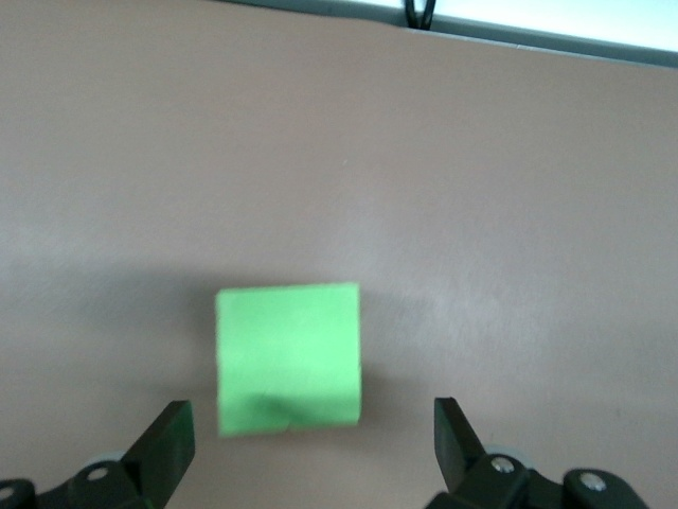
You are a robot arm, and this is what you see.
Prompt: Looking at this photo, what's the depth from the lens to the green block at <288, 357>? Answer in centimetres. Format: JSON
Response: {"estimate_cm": 17.1}

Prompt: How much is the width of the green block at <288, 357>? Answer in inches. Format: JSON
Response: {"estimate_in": 2.4}

